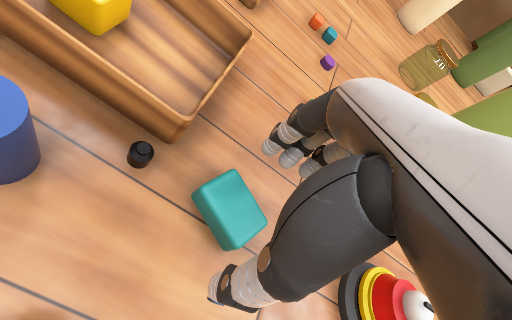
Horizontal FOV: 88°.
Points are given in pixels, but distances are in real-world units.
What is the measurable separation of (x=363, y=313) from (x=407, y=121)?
0.956ft

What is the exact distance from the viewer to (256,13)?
1.525 ft

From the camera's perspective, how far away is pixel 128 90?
23.3 cm

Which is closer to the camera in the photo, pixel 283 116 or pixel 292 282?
pixel 292 282

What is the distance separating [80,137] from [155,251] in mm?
125

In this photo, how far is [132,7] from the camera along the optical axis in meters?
0.322

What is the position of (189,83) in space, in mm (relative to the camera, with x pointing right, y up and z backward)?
(-82, 94, -326)

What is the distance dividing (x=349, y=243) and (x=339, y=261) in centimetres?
1.1

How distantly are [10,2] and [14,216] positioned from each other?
6.43 inches

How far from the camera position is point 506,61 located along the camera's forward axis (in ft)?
2.930

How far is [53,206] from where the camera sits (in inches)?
8.40

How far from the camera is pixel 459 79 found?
3.244 ft

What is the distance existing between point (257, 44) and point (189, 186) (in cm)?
27.6

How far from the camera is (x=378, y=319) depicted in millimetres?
300

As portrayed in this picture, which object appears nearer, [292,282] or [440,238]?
[440,238]

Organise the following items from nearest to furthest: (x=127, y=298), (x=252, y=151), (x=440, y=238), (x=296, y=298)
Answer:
(x=440, y=238), (x=296, y=298), (x=127, y=298), (x=252, y=151)

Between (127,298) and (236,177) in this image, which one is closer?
(127,298)

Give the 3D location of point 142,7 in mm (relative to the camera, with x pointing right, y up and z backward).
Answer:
(-142, 191, -330)

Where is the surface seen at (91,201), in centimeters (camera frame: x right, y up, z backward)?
(-14.2, -3.6, -22.9)

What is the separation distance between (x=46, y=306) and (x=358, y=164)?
0.768 feet

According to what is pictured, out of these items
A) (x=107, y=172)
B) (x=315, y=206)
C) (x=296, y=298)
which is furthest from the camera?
(x=107, y=172)

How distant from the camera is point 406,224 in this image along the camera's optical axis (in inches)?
3.23

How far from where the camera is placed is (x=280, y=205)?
338mm
